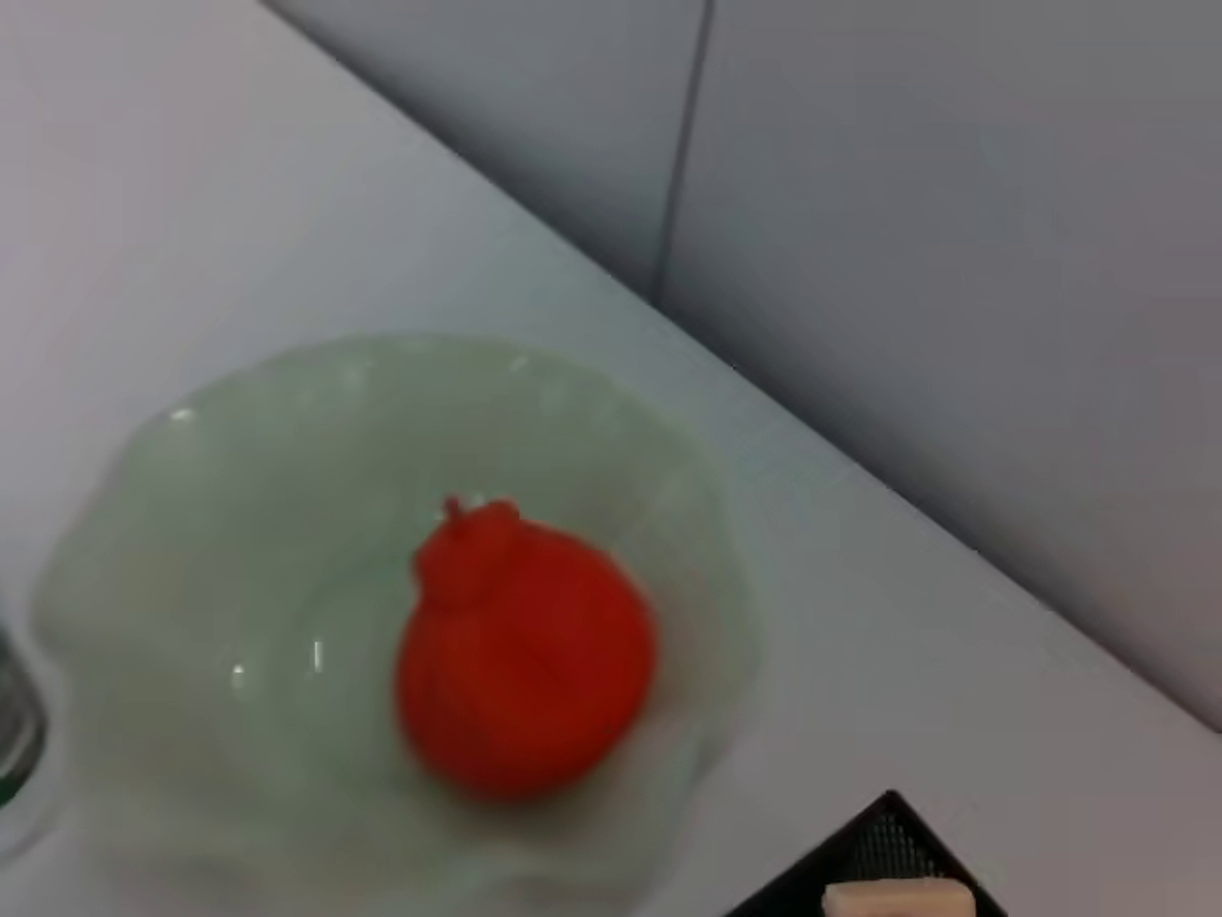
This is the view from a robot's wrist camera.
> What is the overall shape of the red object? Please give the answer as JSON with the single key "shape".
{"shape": "rounded"}
> Can I get the width of the object @ 524,652? Measure in mm.
Around 80 mm across.
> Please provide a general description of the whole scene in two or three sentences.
A pale green dish with a wavy rim rests on a white surface beside a light-coloured wall, and it holds a single rounded red object with a narrower, knobbed top. Part of a shiny object is visible at the left edge. A black, angular item with a pale orange piece in front of it appears at the bottom edge.
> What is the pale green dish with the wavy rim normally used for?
Holding or serving food
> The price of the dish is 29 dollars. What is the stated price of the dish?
29 dollars
